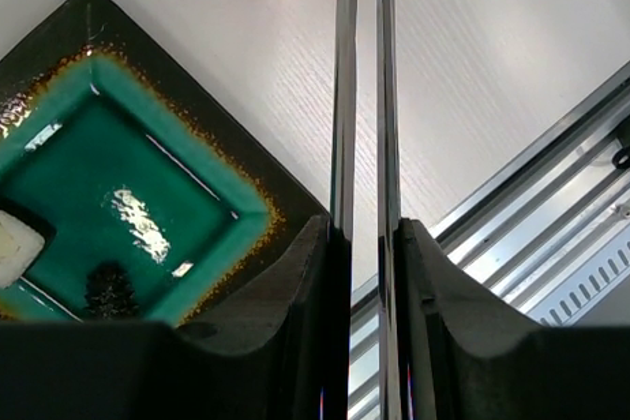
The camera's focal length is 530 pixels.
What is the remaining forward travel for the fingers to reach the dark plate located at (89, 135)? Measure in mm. 138
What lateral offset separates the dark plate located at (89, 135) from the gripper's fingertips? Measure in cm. left by 17.5
